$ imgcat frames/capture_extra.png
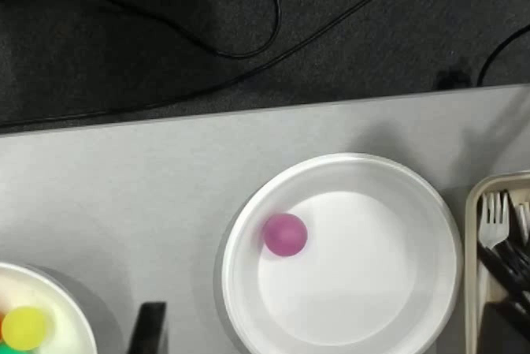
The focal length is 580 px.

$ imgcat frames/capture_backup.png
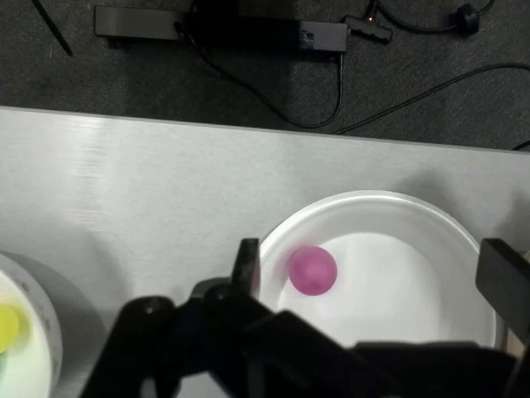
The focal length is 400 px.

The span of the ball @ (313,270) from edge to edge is 4.1 centimeters.
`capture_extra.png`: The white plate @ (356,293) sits 56.6 centimeters from the camera.
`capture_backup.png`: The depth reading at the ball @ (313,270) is 31.8 centimeters.
